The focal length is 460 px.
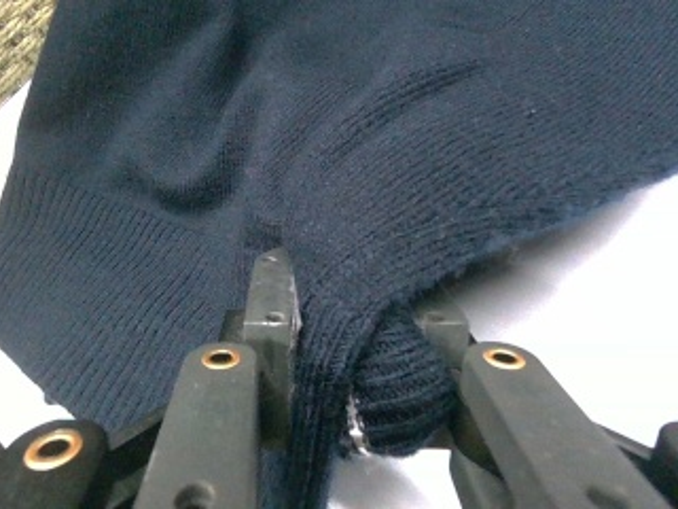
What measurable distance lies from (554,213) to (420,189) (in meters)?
0.025

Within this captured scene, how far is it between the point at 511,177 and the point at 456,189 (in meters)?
0.012

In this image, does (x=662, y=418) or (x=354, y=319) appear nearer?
(x=354, y=319)

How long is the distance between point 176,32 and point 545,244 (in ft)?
0.551

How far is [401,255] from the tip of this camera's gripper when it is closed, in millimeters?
30

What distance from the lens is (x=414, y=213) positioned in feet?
0.296

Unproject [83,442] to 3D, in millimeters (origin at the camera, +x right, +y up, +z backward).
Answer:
(-32, -24, -55)

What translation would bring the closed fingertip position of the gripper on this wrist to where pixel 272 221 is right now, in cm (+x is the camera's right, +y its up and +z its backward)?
(-1.7, 1.5, -1.3)

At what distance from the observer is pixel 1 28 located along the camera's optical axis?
291mm

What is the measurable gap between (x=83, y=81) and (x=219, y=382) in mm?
181

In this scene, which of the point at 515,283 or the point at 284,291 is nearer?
the point at 284,291

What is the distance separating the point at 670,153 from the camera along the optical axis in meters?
0.102

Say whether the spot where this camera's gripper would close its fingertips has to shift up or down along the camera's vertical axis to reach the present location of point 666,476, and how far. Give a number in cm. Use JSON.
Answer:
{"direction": "down", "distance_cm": 2.0}

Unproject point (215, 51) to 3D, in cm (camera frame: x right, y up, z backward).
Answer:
(-5.2, 8.5, -18.8)

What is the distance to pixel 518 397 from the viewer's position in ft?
0.206

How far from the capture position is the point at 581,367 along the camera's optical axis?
13.3 cm

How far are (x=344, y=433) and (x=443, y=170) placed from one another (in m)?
0.053

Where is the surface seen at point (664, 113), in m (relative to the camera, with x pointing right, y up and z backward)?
(0.072, 0.031, -0.109)

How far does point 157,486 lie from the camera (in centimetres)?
4.6

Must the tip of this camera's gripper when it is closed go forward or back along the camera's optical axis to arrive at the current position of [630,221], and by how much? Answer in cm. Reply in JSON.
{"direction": "forward", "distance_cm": 3.7}

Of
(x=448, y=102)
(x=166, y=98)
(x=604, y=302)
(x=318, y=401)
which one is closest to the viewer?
(x=318, y=401)

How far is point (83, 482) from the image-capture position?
0.160 ft

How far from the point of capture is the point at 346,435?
0.257 ft

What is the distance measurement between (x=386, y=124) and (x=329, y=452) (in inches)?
2.86

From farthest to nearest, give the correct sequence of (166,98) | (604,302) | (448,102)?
(166,98)
(604,302)
(448,102)

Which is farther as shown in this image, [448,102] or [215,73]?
[215,73]

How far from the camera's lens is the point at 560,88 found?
116 millimetres
